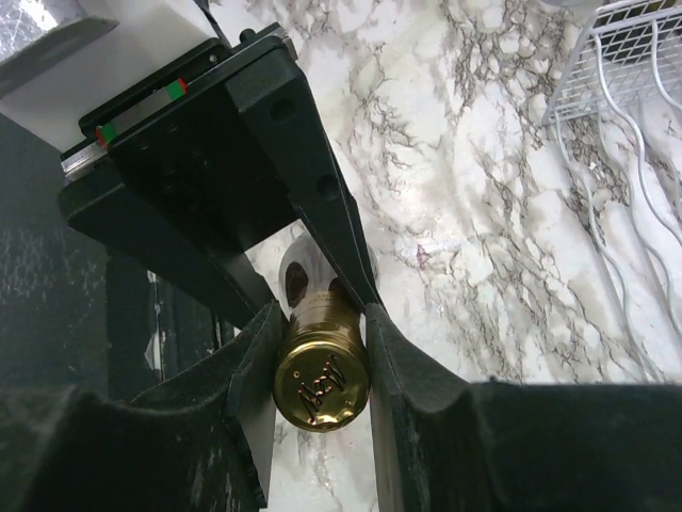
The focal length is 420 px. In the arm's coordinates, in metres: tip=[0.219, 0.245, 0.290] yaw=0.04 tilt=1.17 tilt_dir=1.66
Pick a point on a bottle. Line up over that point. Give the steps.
Bottle: at (321, 389)
Where the gripper would land: (327, 313)
Error right in the picture ≈ 0.003 m
Error up in the picture ≈ -0.026 m
Picture right, in the arm's axes = (cos(yaw), sin(yaw)) = (cos(0.04), sin(0.04)) = (0.999, 0.040)
Picture up, in the arm's axes = (-sin(yaw), cos(yaw)) = (-0.040, 0.999)
Move = error right × picture right + error up × picture up = 0.003 × (0.999, 0.040) + (-0.026) × (-0.040, 0.999) = (0.004, -0.026) m
Goal = tip + move = (0.219, 0.245) + (0.004, -0.026) = (0.223, 0.219) m
Distance to move = √(0.004² + (-0.026)²) = 0.026 m
Lined up before the move (within 0.02 m)? 0.026 ≥ 0.02, so no
